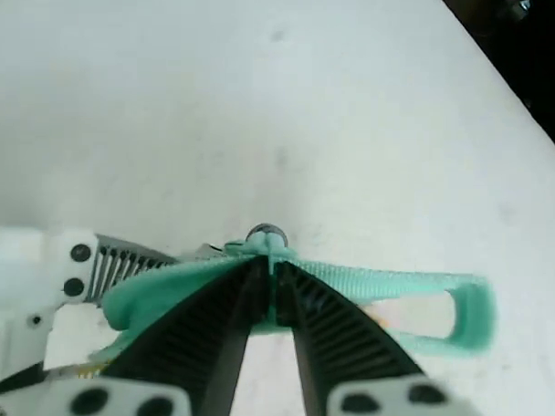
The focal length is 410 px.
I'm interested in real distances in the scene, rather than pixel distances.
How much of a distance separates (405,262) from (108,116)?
26.8 centimetres

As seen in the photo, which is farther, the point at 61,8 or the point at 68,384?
the point at 61,8

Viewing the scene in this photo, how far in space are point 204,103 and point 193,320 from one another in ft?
0.875

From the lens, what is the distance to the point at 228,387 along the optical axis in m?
0.102

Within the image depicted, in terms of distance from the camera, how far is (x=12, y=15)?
32.6 centimetres

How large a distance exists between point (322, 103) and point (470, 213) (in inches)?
6.54

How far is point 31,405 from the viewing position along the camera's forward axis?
2.86 inches

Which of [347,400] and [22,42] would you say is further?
[22,42]

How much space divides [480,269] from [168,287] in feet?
0.998

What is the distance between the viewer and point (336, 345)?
96 millimetres

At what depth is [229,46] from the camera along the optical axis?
356 millimetres

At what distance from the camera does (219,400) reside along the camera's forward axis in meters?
0.092

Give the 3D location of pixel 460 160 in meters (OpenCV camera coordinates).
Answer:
(0.170, -0.044, 0.376)

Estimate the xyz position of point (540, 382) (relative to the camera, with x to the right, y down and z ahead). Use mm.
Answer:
(227, 151, 348)

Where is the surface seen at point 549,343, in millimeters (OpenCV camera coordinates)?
(241, 120, 357)

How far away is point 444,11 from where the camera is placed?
1.327 feet

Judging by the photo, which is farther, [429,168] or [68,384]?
[429,168]

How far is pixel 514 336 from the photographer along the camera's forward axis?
352 millimetres

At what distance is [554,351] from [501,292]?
0.071 m

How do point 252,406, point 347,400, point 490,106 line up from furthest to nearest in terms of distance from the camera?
1. point 490,106
2. point 252,406
3. point 347,400

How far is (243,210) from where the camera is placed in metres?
0.327

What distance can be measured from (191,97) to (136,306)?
0.229 m

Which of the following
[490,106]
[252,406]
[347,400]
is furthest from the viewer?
[490,106]
